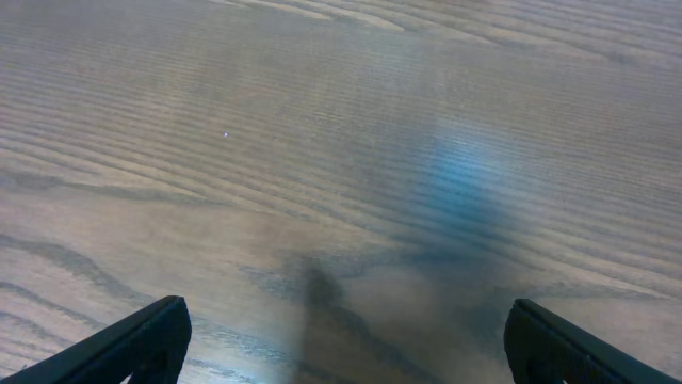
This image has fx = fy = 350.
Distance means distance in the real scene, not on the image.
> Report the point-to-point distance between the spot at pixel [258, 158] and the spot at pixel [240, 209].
0.038 meters
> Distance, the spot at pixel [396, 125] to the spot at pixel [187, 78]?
0.164 meters
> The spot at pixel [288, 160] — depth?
0.229 meters
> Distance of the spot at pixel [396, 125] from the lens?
0.240 meters
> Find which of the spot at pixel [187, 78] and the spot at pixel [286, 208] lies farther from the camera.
The spot at pixel [187, 78]
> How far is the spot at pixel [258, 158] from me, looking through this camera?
0.230 meters
